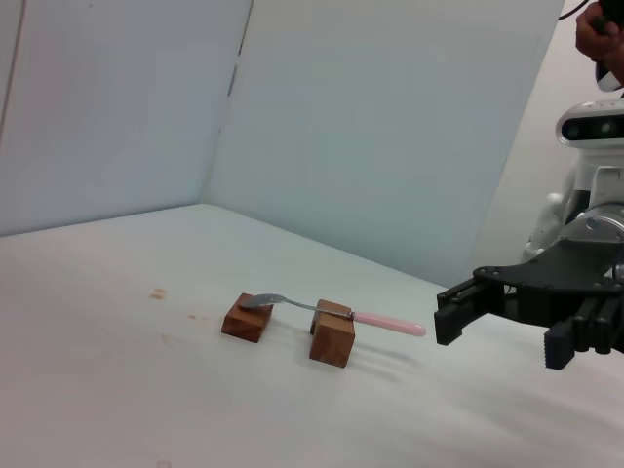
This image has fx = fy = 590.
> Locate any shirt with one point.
No shirt in view, so I can't say.
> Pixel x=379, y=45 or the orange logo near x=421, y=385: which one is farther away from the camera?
I can't tell, because I don't see any orange logo.
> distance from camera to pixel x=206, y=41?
76 centimeters
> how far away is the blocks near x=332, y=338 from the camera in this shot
45 centimeters
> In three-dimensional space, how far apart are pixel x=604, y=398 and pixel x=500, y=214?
86 centimeters
